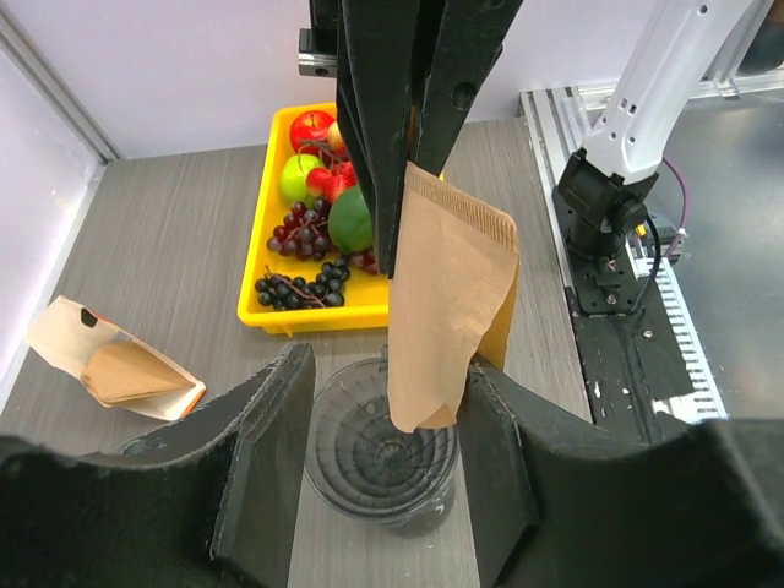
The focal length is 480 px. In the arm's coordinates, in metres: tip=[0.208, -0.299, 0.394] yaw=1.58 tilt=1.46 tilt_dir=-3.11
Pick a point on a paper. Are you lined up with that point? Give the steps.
Paper: pixel (453, 288)
Where the gripper would land if lowered straight down: (433, 482)
Gap right in the image ≈ 0.023 m
Gap up in the image ≈ 0.013 m
Image right, in the arm's axes = (cos(yaw), sin(yaw)) = (cos(1.58), sin(1.58)) = (-0.009, 1.000)
Image up, in the arm's axes = (-sin(yaw), cos(yaw)) = (-1.000, -0.009)
Move = gap right · image right + gap up · image up = 0.023 · (-0.009, 1.000) + 0.013 · (-1.000, -0.009) = (-0.013, 0.023) m
Goal = tip + move = (0.208, -0.299) + (-0.013, 0.023) = (0.195, -0.276) m
Distance to move = √((-0.013)² + 0.023²) = 0.026 m
Lined up (within 0.02 m)? 0.026 ≥ 0.02, so no
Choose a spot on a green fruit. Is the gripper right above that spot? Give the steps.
Green fruit: pixel (349, 226)
Where the gripper would land if lowered straight down: (433, 482)
Gap right in the image ≈ -0.089 m
Gap up in the image ≈ 0.305 m
Image right, in the arm's axes = (cos(yaw), sin(yaw)) = (cos(1.58), sin(1.58)) = (-0.009, 1.000)
Image up, in the arm's axes = (-sin(yaw), cos(yaw)) = (-1.000, -0.009)
Move = gap right · image right + gap up · image up = -0.089 · (-0.009, 1.000) + 0.305 · (-1.000, -0.009) = (-0.304, -0.092) m
Goal = tip + move = (0.208, -0.299) + (-0.304, -0.092) = (-0.096, -0.391) m
Distance to move = √((-0.304)² + (-0.092)²) = 0.318 m
Lined up (within 0.02 m)? 0.318 ≥ 0.02, so no
